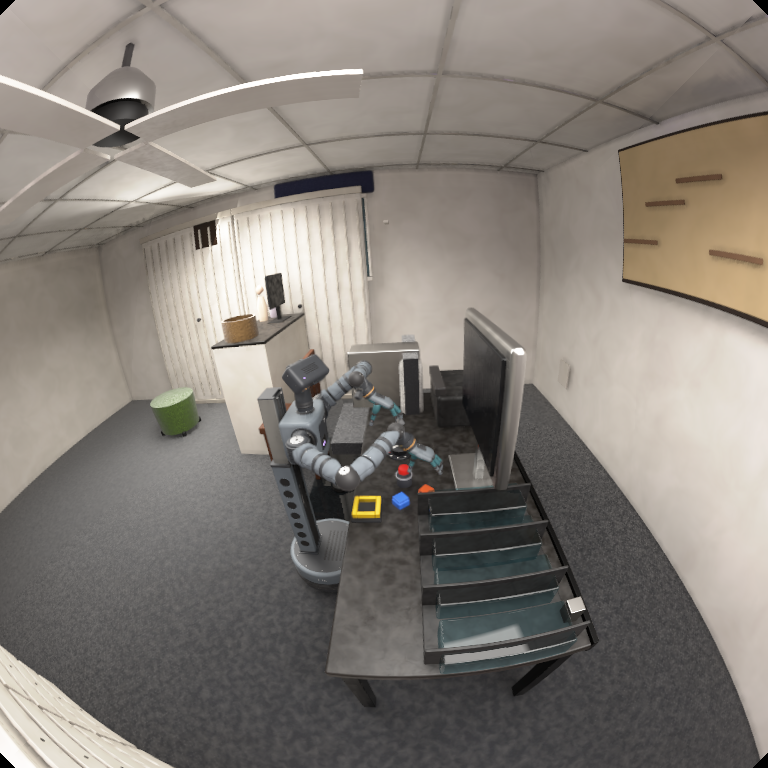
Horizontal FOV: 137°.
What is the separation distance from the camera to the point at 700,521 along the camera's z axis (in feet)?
3.561

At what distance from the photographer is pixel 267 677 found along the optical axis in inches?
40.54

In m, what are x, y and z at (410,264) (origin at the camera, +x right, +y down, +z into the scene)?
(0.302, -1.362, 3.477)

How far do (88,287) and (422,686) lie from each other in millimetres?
5976

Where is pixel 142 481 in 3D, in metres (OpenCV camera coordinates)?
(-2.394, 0.966, 2.449)

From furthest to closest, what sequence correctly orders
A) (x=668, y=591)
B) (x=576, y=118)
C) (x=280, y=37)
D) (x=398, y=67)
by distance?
(x=576, y=118) > (x=668, y=591) > (x=398, y=67) > (x=280, y=37)

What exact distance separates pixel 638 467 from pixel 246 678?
9.215 feet

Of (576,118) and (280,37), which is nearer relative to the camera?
(280,37)

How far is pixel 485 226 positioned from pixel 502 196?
17.29 inches

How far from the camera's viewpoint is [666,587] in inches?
43.97

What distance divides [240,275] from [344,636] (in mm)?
3716

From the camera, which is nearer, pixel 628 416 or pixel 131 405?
pixel 628 416

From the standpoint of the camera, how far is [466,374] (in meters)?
1.373

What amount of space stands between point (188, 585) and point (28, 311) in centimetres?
406.8

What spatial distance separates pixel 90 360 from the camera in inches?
135.32

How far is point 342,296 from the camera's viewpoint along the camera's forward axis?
11.417 feet

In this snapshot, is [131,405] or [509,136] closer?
[509,136]

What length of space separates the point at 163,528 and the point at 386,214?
375.8 cm

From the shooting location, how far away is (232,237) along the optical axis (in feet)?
10.558

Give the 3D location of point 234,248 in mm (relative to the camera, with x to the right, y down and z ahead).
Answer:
(-1765, -1600, 3275)

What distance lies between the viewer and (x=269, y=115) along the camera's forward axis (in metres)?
1.393

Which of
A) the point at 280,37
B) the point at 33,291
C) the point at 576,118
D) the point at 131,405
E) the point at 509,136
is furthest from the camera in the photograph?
the point at 131,405

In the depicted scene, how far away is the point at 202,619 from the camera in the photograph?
50.86 inches
